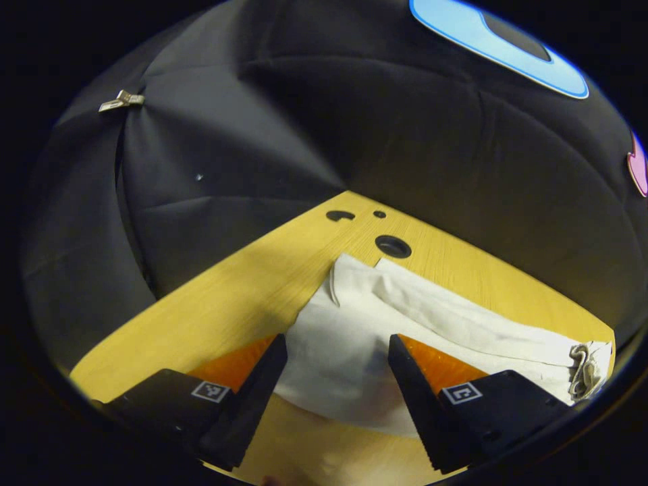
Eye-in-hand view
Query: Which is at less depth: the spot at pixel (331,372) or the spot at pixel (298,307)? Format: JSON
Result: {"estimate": "spot at pixel (331,372)"}
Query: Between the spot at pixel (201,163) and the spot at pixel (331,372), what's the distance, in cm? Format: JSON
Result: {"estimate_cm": 48.2}
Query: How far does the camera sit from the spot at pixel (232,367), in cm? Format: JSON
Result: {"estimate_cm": 9.2}
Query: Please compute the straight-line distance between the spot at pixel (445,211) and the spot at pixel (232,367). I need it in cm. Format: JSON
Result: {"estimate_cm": 39.0}
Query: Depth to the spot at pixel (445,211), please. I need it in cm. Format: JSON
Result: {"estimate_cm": 33.9}
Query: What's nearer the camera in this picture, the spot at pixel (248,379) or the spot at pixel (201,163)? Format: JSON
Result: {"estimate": "spot at pixel (248,379)"}
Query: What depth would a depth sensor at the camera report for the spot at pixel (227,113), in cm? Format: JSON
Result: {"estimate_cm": 32.6}
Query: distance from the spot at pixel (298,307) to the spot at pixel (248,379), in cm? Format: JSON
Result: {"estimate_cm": 9.8}
